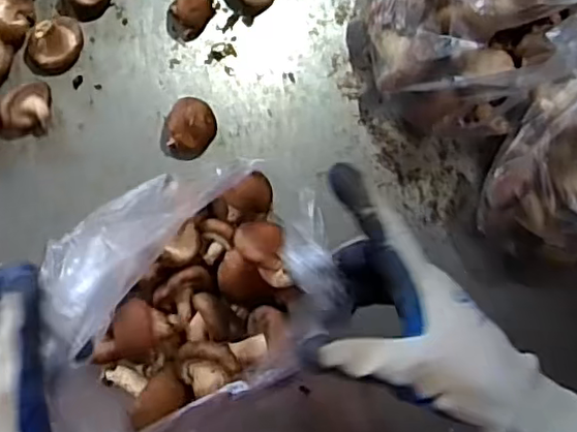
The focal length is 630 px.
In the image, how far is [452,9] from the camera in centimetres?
48.3

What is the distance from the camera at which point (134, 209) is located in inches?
18.65

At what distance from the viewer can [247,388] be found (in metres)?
0.42

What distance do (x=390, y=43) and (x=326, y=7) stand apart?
0.08 m

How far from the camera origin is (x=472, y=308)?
0.39m

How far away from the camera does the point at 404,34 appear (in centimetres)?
52.0

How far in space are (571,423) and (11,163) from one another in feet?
1.38

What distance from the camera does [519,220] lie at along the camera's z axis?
1.727 ft

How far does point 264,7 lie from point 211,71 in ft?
0.24

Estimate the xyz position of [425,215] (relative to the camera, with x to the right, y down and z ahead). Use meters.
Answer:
(0.117, -0.004, 0.587)

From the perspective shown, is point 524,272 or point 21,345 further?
point 524,272

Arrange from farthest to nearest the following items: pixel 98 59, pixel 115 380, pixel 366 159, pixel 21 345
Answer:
pixel 366 159
pixel 98 59
pixel 115 380
pixel 21 345

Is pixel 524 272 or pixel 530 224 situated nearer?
pixel 530 224

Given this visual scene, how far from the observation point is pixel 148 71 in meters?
0.52

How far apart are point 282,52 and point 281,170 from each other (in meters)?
0.11

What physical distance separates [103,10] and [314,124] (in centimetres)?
20.9

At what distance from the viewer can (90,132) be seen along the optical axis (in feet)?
1.69

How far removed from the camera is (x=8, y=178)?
499 mm

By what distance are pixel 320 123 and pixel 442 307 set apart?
0.23m

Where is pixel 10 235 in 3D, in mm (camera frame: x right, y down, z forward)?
(-228, 16, 498)

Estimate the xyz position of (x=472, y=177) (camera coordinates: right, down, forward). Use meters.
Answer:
(0.159, -0.038, 0.595)

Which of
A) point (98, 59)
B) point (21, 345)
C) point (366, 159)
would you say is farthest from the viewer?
point (366, 159)
